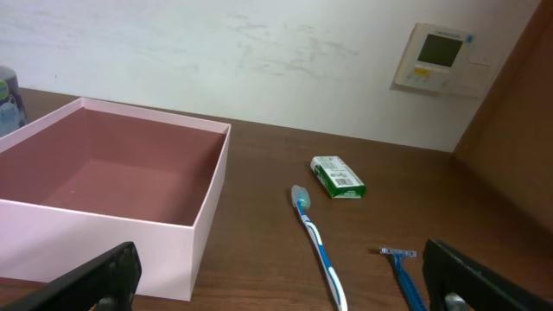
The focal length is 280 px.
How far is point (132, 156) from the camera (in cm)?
39.1
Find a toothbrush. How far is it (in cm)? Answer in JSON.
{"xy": [300, 195], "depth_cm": 39.6}
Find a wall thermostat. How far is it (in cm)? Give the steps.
Pixel: (435, 60)
Edge pixels: (426, 89), (442, 27)
Span in the image = sqrt((442 - 426)^2 + (89 - 27)^2) = 64 px
Actual span: about 12.7 cm
Depth = focal length * actual span / span in the image = 280 * 12.7 / 64 = 55.6 cm
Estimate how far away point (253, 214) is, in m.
0.364
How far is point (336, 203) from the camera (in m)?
0.423
